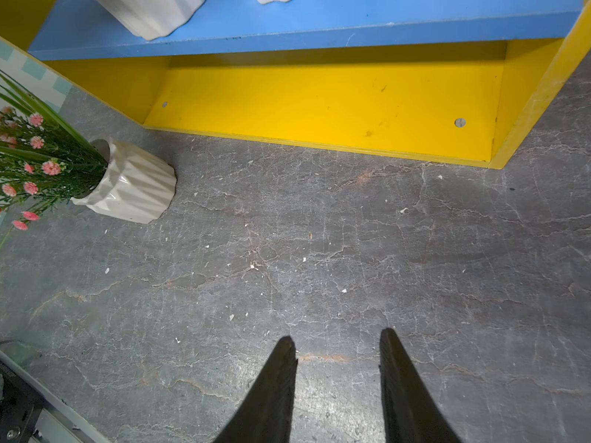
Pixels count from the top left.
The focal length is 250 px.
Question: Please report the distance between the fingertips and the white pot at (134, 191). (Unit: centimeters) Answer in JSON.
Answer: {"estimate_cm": 32.9}

